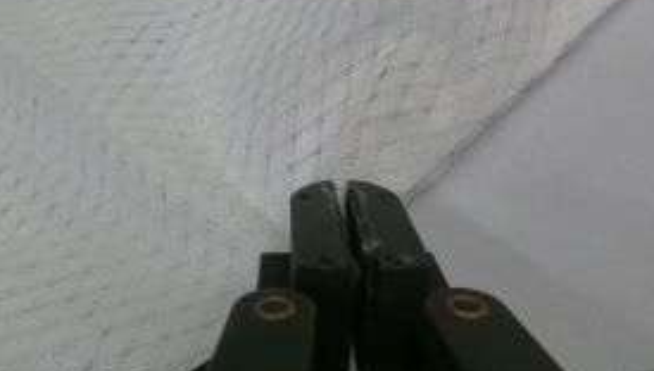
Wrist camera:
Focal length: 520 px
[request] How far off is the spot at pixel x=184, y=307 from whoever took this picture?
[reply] Approx. 11.2 centimeters
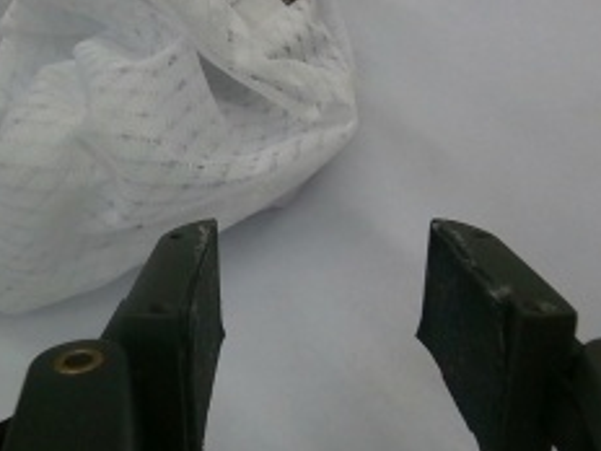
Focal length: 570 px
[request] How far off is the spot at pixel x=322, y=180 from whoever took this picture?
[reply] Approx. 20.3 centimeters
